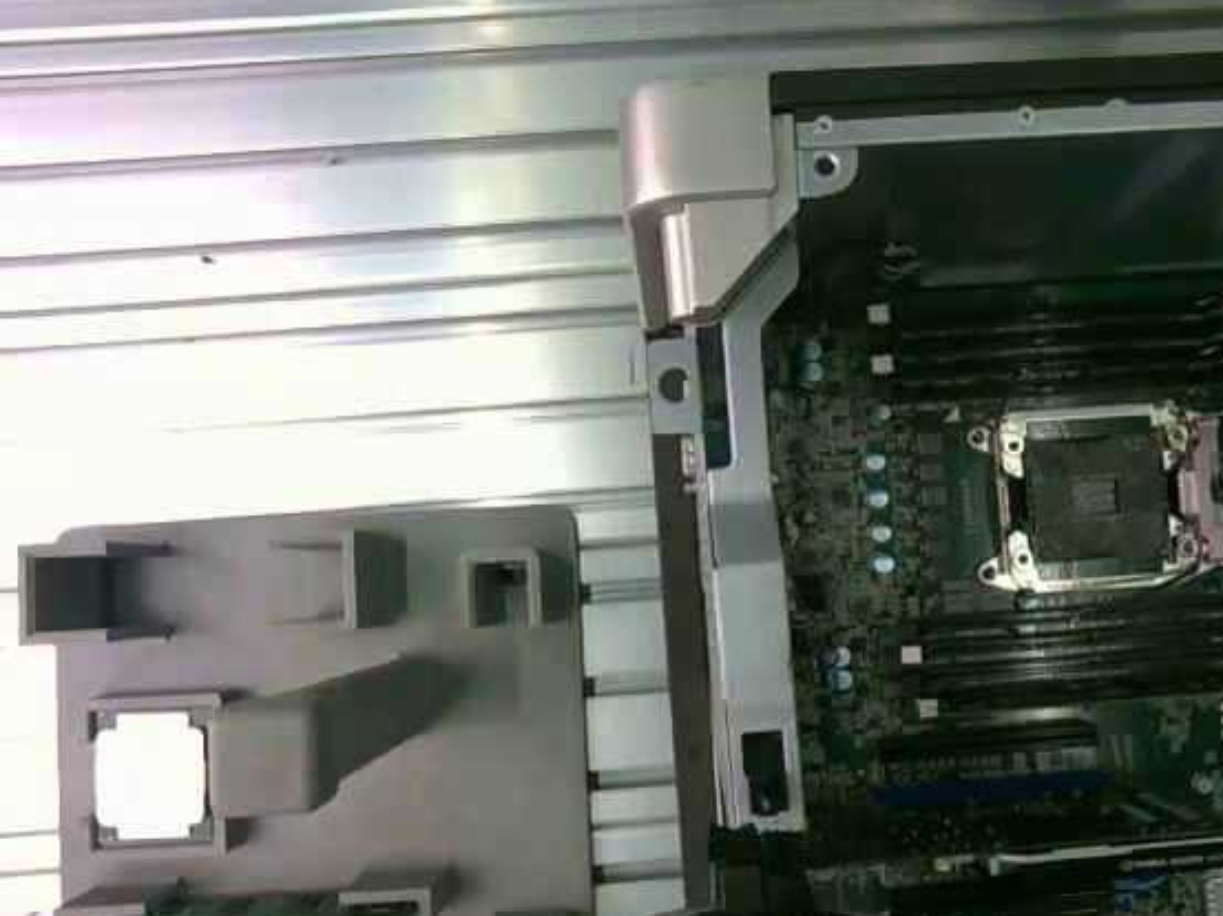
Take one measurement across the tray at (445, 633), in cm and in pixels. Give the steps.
Physical span ≈ 22.0 cm
Edge pixels: (57, 786), (587, 750)
Span in pixels = √((587 − 57)² + (786 − 750)²) = 531 px
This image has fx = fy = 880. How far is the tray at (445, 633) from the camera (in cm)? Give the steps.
Depth = focal length × physical span / span in pixels = 880 × 22.0 / 531 = 36.5 cm
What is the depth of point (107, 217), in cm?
37.5
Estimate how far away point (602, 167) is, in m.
0.381
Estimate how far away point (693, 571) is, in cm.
35.5
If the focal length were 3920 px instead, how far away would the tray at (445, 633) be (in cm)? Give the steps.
Depth = focal length × physical span / span in pixels = 3920 × 22.0 / 531 = 162.4 cm
